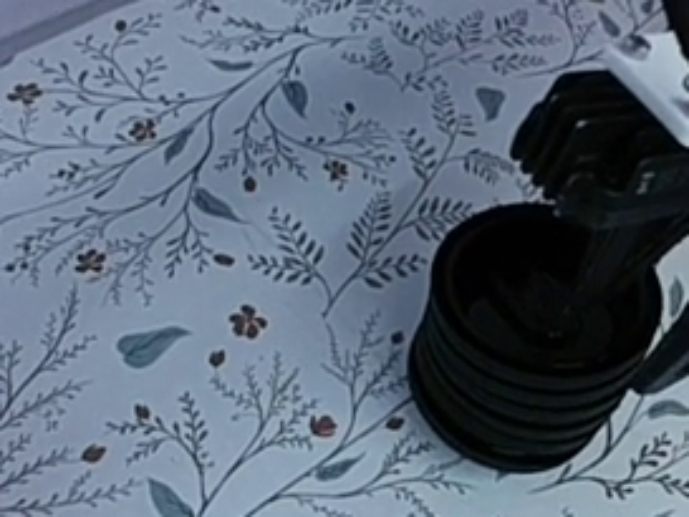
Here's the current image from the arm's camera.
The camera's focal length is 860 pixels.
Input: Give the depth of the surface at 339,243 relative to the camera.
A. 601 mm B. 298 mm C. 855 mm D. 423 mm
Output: D.
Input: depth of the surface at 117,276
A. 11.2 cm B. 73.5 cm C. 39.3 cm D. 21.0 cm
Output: C.
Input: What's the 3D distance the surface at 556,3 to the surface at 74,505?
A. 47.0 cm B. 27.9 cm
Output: A.
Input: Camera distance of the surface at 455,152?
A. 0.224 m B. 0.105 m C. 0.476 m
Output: C.
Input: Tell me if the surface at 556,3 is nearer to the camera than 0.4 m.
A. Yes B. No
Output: B.
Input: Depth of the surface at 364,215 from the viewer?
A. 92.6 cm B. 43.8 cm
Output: B.
